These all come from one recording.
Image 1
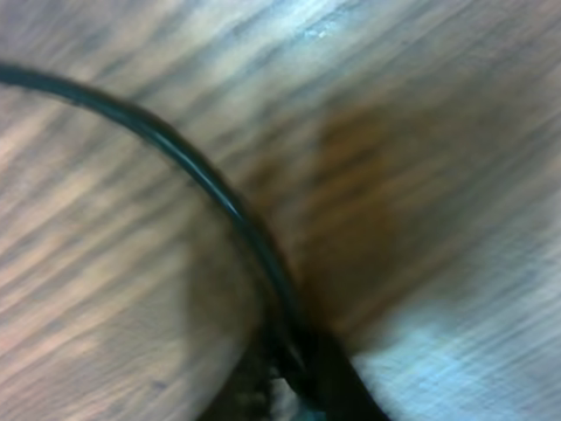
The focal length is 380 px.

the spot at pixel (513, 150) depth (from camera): 3.0 inches
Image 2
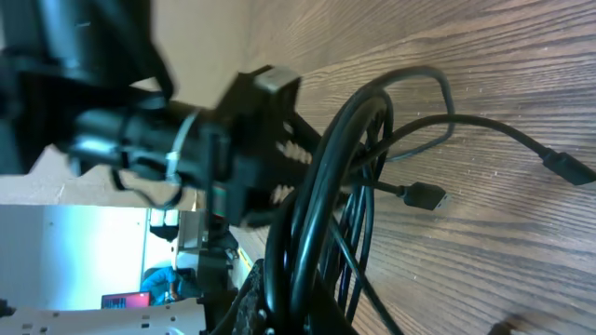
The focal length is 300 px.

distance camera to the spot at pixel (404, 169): 12.5 inches
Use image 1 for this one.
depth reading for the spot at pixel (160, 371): 4.2 inches
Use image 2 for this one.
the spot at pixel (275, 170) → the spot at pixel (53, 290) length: 176.8 inches
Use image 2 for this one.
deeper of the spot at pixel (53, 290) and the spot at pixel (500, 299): the spot at pixel (53, 290)
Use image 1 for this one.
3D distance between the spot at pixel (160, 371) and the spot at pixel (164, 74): 3.0 inches
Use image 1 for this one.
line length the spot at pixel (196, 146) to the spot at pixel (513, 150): 2.7 inches
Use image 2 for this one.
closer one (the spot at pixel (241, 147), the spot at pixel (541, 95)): the spot at pixel (241, 147)
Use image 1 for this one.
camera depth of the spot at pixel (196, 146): 3.4 inches
